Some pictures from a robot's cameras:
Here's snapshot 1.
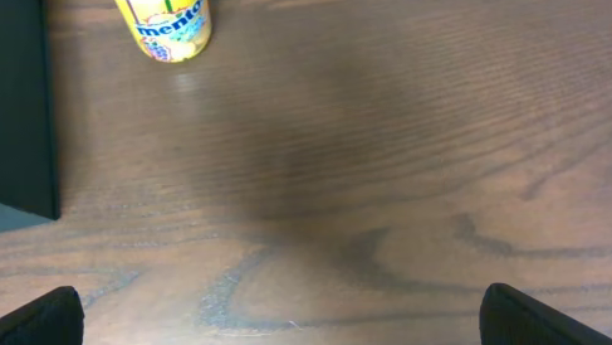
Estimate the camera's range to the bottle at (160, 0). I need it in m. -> About 0.224 m
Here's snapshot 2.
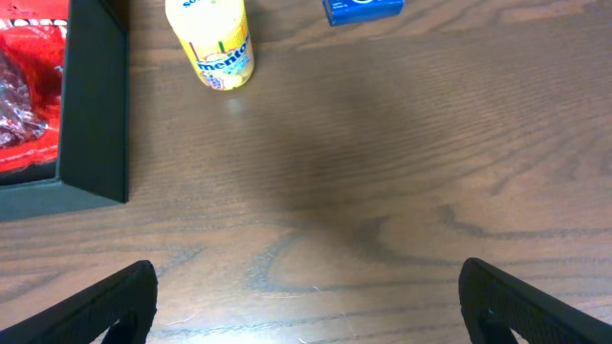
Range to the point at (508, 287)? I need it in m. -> About 0.073 m
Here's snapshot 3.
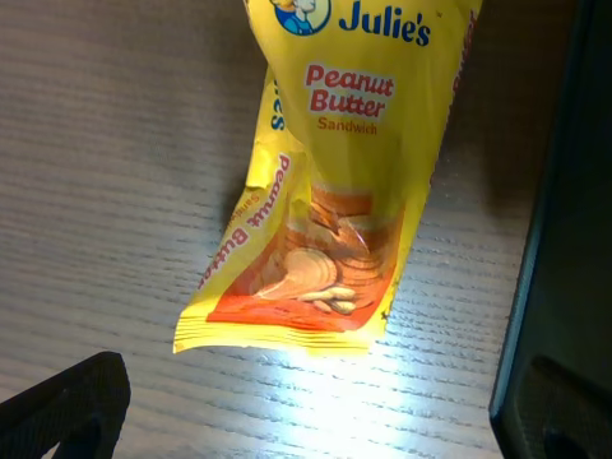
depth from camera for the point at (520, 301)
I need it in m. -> About 0.131 m
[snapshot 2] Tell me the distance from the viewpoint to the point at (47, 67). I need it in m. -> About 0.244 m
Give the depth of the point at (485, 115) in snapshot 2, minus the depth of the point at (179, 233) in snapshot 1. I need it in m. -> 0.039 m
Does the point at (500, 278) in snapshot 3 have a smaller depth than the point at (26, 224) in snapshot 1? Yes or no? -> Yes
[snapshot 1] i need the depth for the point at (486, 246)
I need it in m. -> About 0.278 m
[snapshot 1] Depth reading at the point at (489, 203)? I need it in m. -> About 0.286 m
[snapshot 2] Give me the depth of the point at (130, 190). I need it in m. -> About 0.269 m
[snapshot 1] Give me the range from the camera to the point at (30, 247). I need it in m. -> About 0.247 m
